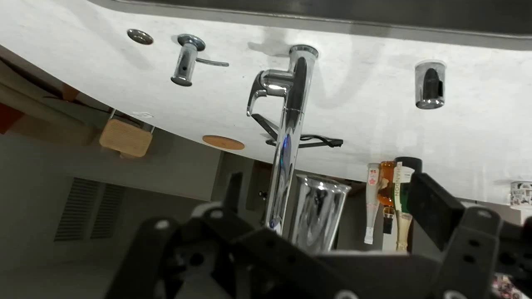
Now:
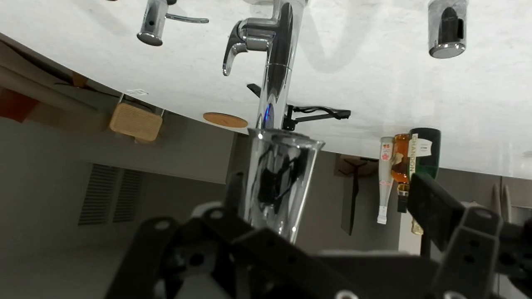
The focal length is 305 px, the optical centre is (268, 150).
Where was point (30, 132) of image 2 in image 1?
[11, 144]
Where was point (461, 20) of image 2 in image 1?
[441, 82]
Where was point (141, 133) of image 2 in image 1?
[130, 149]
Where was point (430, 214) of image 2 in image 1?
on the gripper
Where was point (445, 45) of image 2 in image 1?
[428, 101]
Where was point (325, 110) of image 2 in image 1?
[320, 139]
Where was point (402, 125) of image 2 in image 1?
[388, 153]
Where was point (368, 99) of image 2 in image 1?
[360, 131]
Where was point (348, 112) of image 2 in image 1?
[341, 141]
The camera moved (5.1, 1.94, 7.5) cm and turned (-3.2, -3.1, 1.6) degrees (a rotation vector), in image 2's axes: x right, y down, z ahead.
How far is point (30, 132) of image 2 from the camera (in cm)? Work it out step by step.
Same point in image 1: (11, 144)
Lens distortion: small
With the camera's turn undone = (11, 144) rotated by (3.2, 3.1, -1.6) degrees = (37, 134)
Disparity in x = 37 - 30 = 7 px, too small to triangulate
Depth ~ 435.9 cm
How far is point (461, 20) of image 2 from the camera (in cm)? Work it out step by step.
Same point in image 1: (441, 82)
Lens distortion: small
With the camera's turn undone = (441, 82) rotated by (3.2, 3.1, -1.6) degrees = (464, 56)
Disparity in y = 56 - 20 = 36 px
Pixels from centre = 56 - 150 = -94 px
Depth = (focal length * move down - pixels from centre * move ahead) / disparity = (305 * 1.94 - (-94) * 7.5) / 36 = (591.7 - (-705)) / 36 = 1296.7 / 36 = 36.0 cm
